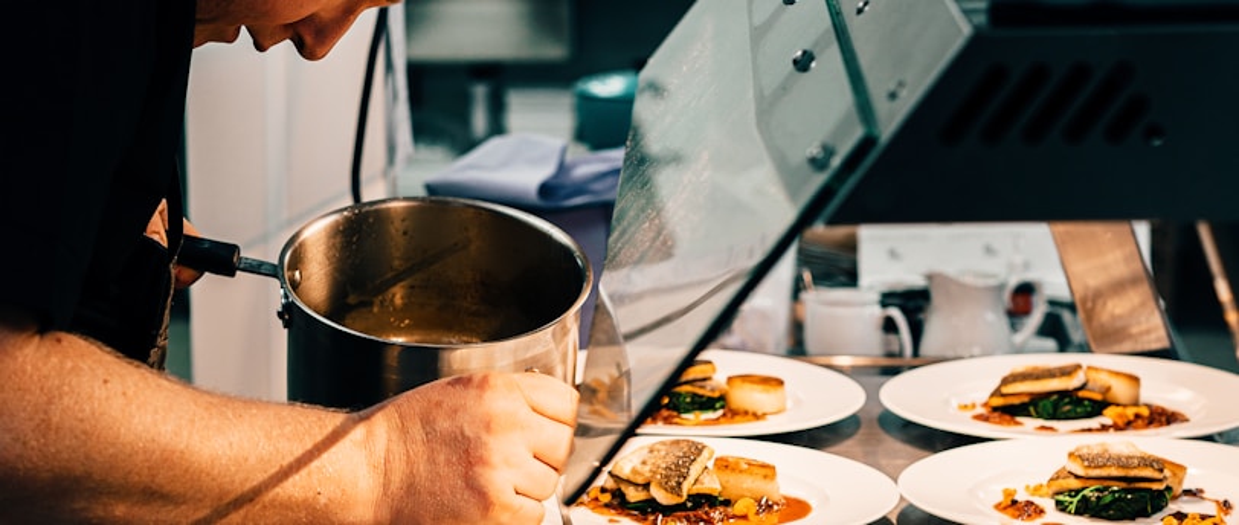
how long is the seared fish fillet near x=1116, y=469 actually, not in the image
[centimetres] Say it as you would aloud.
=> nine centimetres
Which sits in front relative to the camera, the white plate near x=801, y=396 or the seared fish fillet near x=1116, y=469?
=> the seared fish fillet
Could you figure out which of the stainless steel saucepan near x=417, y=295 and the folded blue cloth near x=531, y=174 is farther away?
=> the folded blue cloth
